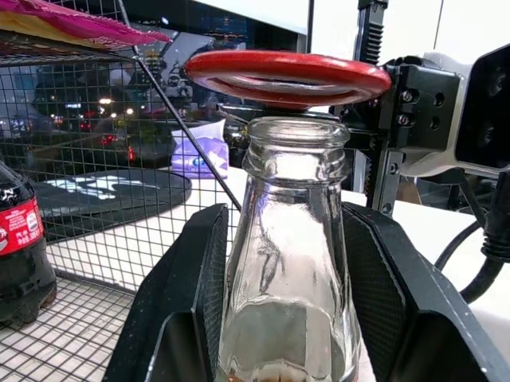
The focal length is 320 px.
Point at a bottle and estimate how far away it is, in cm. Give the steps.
Pixel: (275, 338)
Endpoints: (232, 247), (345, 257)
Size in the image = √((345 − 232)² + (257 − 247)²) = 113 px
Actual size ≈ 3.3 cm
Depth = focal length × actual size / size in the image = 320 × 3.3 / 113 = 9.3 cm
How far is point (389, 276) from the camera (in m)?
0.067
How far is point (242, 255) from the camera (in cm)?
9.4
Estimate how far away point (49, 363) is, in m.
0.216
